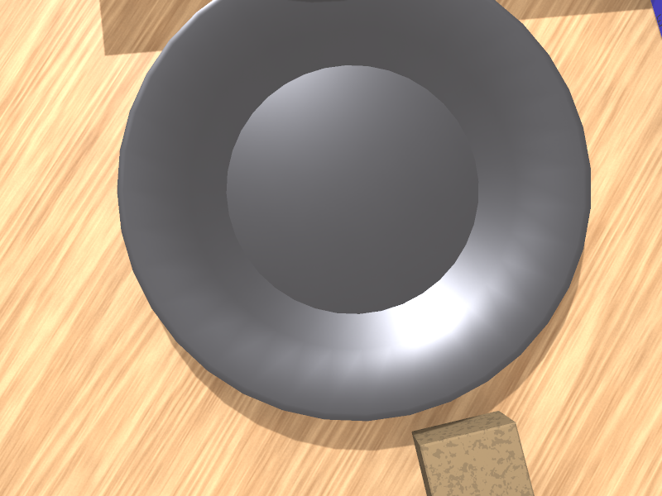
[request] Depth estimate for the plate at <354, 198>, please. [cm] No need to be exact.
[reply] Estimated at 28 centimeters.
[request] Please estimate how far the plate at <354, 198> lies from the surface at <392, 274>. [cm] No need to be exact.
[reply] Estimated: 4 centimeters.
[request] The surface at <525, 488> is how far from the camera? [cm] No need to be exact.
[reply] Roughly 24 centimeters.
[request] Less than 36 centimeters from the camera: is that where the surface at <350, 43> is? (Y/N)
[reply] Y
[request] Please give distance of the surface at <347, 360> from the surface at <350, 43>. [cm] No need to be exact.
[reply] I'd say 16 centimeters.
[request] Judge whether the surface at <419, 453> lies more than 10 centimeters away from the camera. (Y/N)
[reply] Y
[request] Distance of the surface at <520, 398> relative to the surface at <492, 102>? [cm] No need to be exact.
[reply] About 15 centimeters apart.
